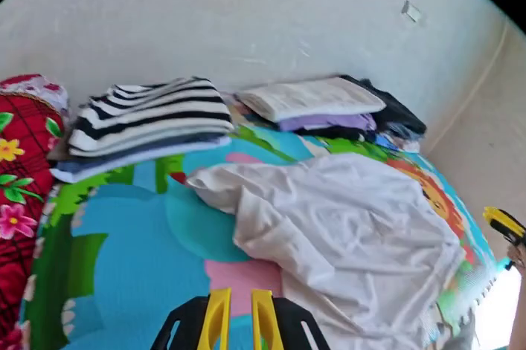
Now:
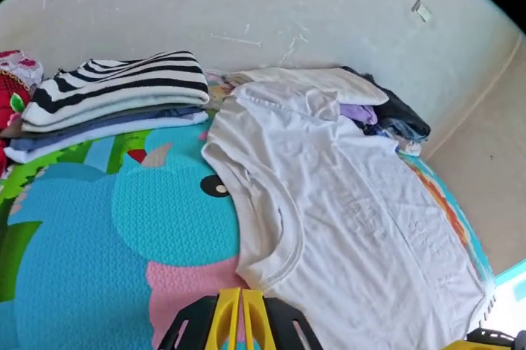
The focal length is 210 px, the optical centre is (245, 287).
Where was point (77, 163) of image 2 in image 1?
[125, 184]
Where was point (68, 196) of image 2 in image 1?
[128, 213]
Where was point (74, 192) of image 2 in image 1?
[132, 209]
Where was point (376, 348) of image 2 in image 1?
[377, 319]
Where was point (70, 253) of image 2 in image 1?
[141, 258]
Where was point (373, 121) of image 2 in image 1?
[373, 127]
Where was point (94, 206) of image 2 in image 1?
[154, 221]
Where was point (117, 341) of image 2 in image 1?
hidden
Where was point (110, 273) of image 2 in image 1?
[178, 271]
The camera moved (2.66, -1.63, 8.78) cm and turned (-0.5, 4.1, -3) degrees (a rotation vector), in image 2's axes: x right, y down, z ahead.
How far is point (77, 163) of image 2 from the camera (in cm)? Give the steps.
Same point in image 1: (125, 184)
Lens distortion: too large to triangulate
Depth ≈ 23.6 cm
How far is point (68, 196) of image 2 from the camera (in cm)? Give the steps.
Same point in image 1: (128, 213)
Lens distortion: too large to triangulate
Depth ≈ 21.1 cm
